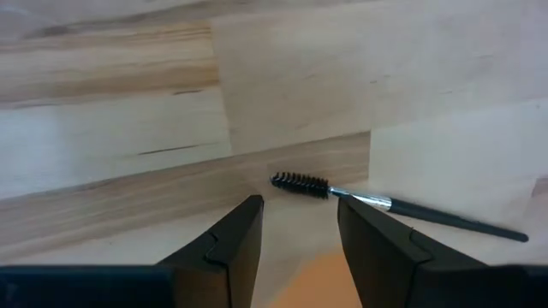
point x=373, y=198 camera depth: 4.6 inches
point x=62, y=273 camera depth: 1.4 inches
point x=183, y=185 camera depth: 3.8 inches
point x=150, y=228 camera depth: 4.0 inches
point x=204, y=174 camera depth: 3.8 inches
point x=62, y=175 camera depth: 3.4 inches
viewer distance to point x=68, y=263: 4.0 inches
